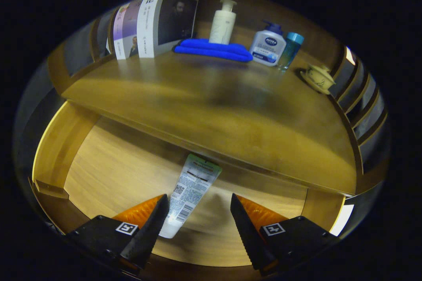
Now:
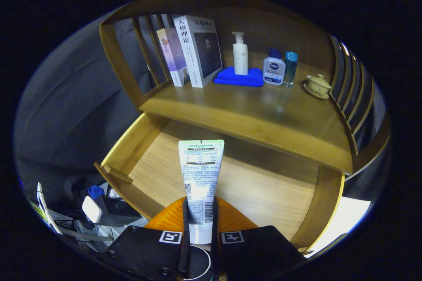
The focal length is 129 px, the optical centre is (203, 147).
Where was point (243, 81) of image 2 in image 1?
[221, 52]
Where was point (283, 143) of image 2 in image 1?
[295, 169]
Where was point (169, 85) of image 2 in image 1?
[111, 60]
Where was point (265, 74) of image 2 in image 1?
[254, 49]
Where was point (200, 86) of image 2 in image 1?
[150, 55]
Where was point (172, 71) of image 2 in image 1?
[116, 40]
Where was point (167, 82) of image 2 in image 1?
[109, 57]
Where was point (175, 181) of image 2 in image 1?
[113, 202]
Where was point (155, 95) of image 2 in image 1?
[88, 73]
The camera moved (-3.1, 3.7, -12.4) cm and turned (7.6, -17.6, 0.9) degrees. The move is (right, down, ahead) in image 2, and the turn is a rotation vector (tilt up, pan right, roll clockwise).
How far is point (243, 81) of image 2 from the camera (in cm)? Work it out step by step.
Same point in image 1: (221, 52)
Lens distortion: too large to triangulate
Depth: about 28.5 cm
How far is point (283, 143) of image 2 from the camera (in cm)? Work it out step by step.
Same point in image 1: (295, 169)
Lens distortion: too large to triangulate
Depth: about 17.9 cm
